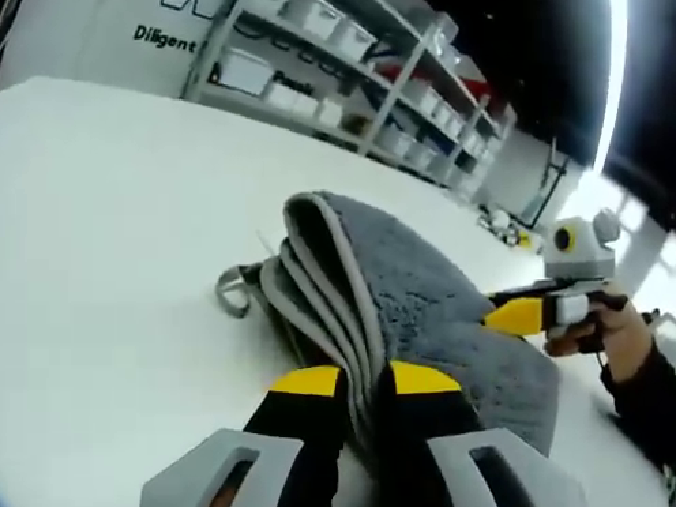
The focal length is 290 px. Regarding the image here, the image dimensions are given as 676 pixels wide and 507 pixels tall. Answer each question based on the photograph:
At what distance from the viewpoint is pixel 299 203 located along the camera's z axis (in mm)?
137

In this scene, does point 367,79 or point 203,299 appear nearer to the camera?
point 203,299

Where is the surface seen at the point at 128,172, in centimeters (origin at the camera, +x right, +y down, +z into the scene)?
(-20.4, -7.3, 21.7)

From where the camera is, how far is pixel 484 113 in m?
3.18

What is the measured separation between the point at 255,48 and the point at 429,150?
2373mm

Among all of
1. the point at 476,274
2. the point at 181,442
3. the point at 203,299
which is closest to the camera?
the point at 181,442

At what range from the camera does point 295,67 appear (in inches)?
85.63

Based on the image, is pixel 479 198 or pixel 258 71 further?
pixel 479 198

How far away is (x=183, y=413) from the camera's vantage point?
94mm

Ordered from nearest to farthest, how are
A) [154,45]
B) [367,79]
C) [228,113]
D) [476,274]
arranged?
[476,274] < [228,113] < [154,45] < [367,79]

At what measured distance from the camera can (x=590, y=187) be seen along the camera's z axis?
387.2 cm

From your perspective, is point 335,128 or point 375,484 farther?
point 335,128

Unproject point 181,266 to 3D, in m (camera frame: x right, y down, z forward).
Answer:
(-0.100, 0.009, 0.166)

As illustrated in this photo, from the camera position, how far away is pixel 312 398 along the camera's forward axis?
3.52 inches

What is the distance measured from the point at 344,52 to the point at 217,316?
7.021ft

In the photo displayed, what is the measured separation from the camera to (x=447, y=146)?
3.81 meters

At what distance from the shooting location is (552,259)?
252 millimetres

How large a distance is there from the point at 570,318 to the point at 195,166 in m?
0.42

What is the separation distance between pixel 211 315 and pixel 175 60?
7.720 ft

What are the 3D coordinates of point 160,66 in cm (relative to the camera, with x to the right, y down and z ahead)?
(-137.9, -136.3, 151.8)

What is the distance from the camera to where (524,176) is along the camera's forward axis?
15.370ft

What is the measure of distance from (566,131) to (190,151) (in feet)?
18.42
